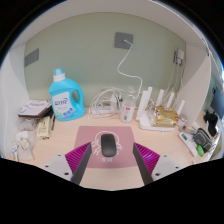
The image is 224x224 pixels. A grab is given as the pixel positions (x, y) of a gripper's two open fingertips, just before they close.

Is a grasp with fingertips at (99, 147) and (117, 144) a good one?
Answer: Yes

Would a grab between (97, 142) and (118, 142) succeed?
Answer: Yes

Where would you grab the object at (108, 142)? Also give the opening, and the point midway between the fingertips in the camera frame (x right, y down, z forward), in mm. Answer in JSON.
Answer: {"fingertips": [[98, 145], [118, 144]], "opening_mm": 81, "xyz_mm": [-15, 137, 338]}

